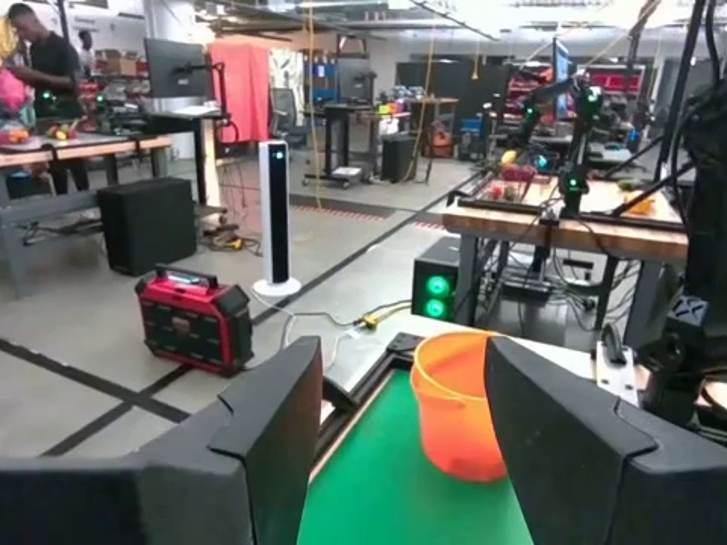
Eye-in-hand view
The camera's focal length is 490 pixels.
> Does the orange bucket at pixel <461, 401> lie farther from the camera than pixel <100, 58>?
no
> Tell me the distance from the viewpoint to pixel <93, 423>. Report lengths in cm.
188.9
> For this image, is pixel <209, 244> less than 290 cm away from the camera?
no
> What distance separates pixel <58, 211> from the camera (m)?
3.154
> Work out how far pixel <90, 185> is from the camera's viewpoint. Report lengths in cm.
366.8
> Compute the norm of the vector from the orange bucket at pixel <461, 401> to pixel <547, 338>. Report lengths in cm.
208.8
